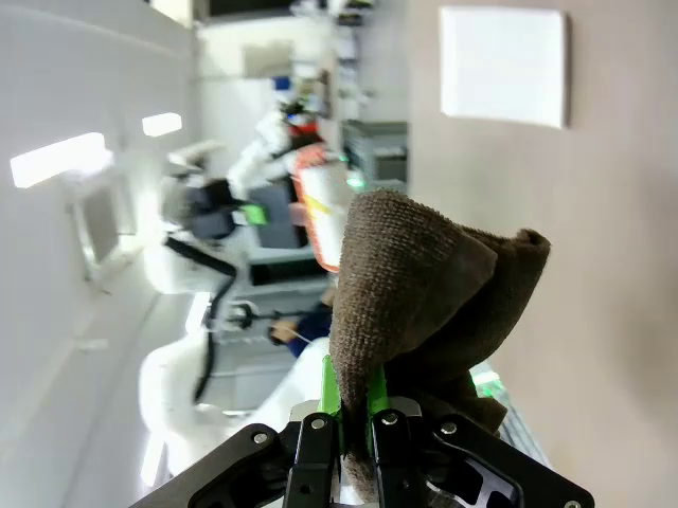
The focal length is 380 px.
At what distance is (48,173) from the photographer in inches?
71.70

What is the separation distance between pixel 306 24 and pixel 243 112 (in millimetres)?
1565

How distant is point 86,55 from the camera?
2.164m

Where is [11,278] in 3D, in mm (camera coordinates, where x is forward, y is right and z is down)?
(1442, -1656, 85)

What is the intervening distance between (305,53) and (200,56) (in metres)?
1.517

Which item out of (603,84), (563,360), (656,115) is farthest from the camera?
(563,360)

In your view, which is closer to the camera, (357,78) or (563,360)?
(563,360)

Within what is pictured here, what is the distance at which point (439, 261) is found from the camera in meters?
0.123

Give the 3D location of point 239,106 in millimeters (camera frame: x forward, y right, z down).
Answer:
(5081, -1414, -2217)

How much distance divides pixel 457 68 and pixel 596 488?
1.357 feet

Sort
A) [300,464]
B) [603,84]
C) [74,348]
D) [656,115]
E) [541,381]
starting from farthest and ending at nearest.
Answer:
[74,348]
[541,381]
[603,84]
[656,115]
[300,464]

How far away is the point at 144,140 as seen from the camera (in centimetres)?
339.7

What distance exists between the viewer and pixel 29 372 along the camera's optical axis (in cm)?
147.2

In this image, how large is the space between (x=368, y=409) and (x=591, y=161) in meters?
0.276

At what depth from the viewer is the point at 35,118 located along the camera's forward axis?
1.642m

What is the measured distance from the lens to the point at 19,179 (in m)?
1.537

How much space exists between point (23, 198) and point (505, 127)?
7.379ft

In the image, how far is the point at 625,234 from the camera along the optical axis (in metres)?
0.234

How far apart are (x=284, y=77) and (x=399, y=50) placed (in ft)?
7.367

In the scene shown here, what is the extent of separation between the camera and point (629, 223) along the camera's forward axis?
228 millimetres

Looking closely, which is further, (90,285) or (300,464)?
(90,285)

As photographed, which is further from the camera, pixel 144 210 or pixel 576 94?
pixel 144 210

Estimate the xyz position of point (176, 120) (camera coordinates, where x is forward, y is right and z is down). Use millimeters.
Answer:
(4410, -2079, -1813)
